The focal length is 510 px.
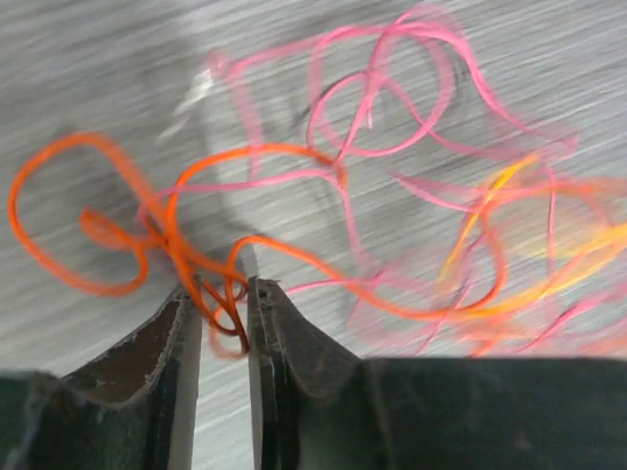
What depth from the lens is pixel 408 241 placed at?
7.03 inches

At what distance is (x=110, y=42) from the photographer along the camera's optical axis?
0.368 feet

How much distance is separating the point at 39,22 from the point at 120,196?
4.6cm

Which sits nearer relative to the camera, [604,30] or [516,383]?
[516,383]

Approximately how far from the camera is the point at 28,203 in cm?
11.9

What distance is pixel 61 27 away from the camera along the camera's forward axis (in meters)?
0.106

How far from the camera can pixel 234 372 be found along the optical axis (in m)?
0.172

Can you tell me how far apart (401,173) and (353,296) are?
4.6 cm

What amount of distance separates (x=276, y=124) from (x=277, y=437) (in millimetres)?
91

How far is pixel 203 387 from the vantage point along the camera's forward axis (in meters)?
0.169

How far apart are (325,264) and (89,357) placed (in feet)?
0.261

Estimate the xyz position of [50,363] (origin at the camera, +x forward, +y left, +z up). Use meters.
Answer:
(0.141, 0.078, -0.038)

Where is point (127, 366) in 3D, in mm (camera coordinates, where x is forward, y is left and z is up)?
(77, 29, -21)

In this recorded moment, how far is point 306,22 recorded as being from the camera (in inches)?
5.14

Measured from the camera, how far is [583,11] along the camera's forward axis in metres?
0.167

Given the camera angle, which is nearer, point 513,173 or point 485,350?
point 513,173

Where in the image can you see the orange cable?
(75, 139)

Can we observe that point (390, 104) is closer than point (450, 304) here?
Yes
